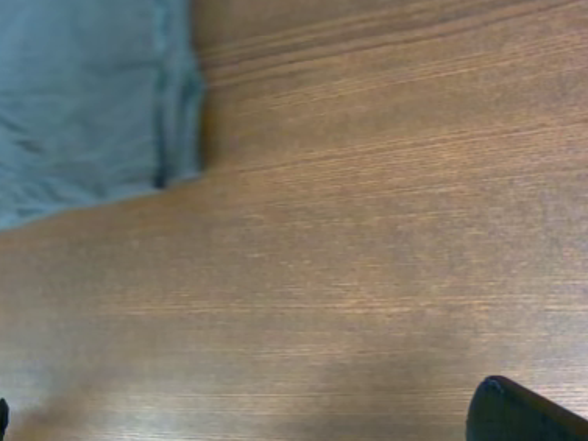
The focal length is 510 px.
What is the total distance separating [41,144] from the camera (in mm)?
442

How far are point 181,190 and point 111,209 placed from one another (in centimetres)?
6.9

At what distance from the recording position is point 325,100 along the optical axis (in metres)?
0.371

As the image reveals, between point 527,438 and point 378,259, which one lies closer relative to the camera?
point 527,438

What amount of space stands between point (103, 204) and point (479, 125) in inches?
11.68

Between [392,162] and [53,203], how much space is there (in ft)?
0.961

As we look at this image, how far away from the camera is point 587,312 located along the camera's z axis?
0.310m

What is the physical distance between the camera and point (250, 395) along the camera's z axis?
0.363m

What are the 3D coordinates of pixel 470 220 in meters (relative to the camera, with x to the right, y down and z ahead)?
(0.110, 0.000, 0.334)

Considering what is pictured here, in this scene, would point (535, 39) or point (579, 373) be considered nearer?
point (579, 373)

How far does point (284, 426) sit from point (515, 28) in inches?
11.96

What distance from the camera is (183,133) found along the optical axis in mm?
393

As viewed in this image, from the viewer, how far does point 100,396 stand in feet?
1.311

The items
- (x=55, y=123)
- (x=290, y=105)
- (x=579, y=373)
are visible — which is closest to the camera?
(x=579, y=373)

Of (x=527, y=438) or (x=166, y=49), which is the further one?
(x=166, y=49)

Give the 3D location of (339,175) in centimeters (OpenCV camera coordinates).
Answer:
(3.0, -3.2, 36.1)

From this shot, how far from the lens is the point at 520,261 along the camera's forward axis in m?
0.323

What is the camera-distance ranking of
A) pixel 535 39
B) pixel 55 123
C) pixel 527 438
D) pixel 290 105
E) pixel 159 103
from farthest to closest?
pixel 55 123
pixel 159 103
pixel 290 105
pixel 535 39
pixel 527 438

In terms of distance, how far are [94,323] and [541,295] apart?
329 mm

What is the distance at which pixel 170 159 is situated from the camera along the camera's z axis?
392 mm

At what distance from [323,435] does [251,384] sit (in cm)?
6.0

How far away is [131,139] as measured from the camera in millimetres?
412

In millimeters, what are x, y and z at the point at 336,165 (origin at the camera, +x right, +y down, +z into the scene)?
(28, -39, 363)
